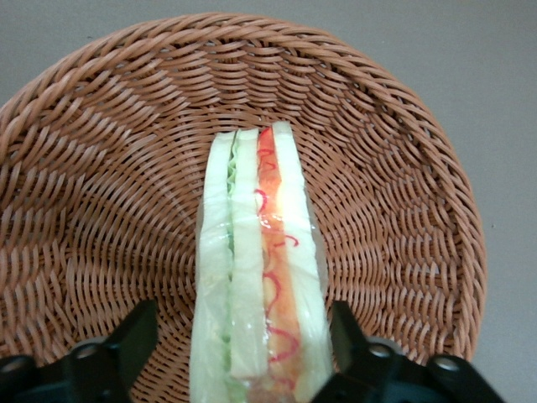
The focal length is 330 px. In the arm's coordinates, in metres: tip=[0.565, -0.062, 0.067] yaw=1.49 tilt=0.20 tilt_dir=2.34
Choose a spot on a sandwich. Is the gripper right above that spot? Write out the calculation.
Sandwich: pixel (255, 269)
Spot straight below the gripper: (246, 310)
Gap right in the picture ≈ 0.002 m
Gap up in the picture ≈ 0.027 m
Picture right, in the arm's axes = (cos(yaw), sin(yaw)) = (cos(1.49), sin(1.49)) = (0.081, 0.997)
Picture up, in the arm's axes = (-sin(yaw), cos(yaw)) = (-0.997, 0.081)
Move = gap right × picture right + gap up × picture up = 0.002 × (0.081, 0.997) + 0.027 × (-0.997, 0.081) = (-0.027, 0.004) m
New position = tip + move = (0.565, -0.062) + (-0.027, 0.004) = (0.538, -0.058) m
Distance to move = √((-0.027)² + 0.004²) = 0.027 m
Lined up (within 0.02 m)? 0.027 ≥ 0.02, so no
